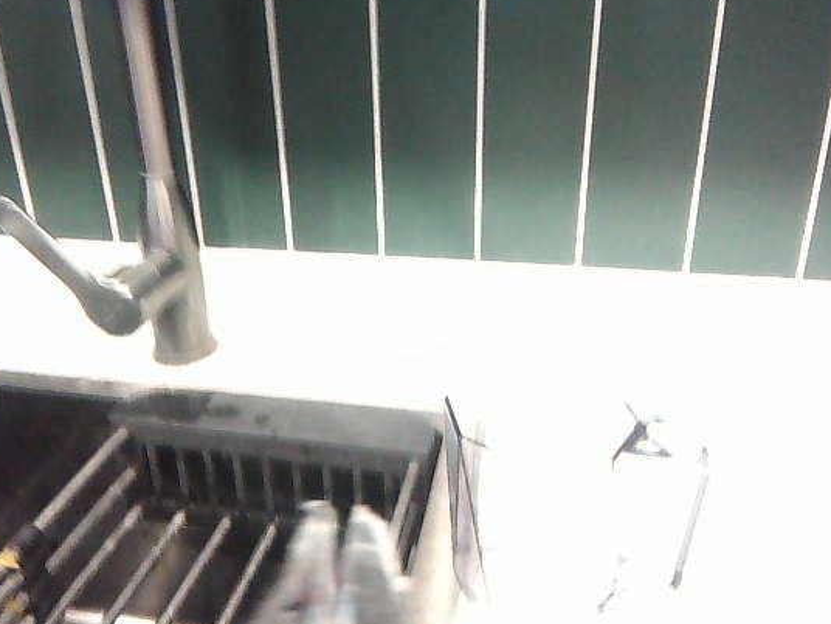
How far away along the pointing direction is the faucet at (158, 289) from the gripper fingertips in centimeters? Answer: 32.7 centimeters.
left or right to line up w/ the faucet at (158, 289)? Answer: Left.
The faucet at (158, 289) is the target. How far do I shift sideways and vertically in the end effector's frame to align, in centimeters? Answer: 16.4 centimeters left, 18.2 centimeters down.
